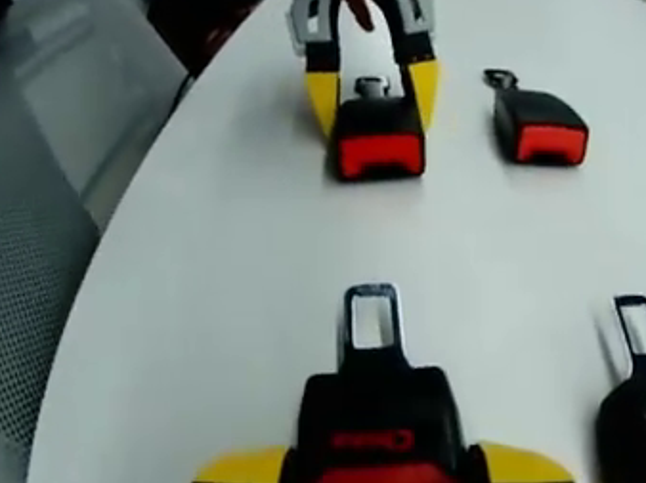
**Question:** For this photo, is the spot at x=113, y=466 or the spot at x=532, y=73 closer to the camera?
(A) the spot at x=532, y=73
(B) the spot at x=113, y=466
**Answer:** B

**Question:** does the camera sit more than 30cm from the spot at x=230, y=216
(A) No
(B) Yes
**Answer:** A

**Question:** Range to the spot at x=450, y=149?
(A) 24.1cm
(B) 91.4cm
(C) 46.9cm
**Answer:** A

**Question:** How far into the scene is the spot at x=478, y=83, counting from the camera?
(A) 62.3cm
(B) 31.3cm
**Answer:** B

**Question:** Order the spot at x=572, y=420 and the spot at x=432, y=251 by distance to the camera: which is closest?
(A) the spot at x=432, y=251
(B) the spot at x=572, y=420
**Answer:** B

